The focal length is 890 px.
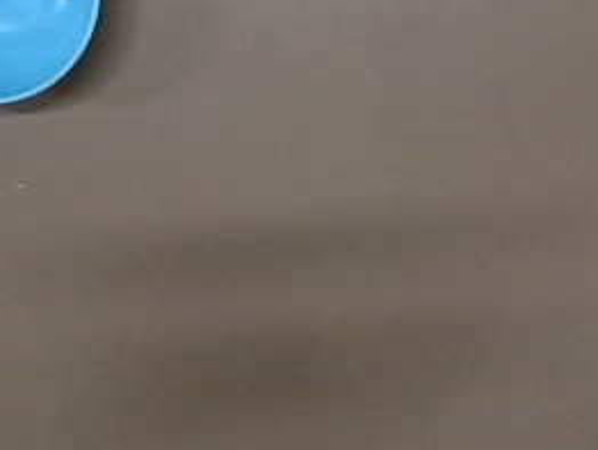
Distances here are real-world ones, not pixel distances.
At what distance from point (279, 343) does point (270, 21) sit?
21.4cm

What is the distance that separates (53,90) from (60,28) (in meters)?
0.044

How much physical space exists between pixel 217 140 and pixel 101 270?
4.61 inches

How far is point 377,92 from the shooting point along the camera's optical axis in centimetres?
56.7

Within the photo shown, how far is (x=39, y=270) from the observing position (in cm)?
59.5

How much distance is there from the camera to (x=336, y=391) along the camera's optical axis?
0.610 m

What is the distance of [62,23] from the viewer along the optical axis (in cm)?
54.6

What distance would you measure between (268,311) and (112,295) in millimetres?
104

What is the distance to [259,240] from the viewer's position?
1.931 feet

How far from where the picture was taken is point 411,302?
0.596 metres

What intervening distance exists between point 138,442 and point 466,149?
29.9 centimetres

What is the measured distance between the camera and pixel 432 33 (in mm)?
559

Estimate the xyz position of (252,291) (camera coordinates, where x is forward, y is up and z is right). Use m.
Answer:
(0.596, -0.044, -0.031)

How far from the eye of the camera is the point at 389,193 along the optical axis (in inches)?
22.86

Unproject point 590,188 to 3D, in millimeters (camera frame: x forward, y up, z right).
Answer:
(578, 24, 193)

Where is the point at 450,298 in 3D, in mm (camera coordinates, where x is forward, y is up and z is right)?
(595, -49, 103)

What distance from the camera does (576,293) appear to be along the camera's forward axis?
0.593 m

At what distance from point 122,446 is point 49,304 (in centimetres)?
11.1
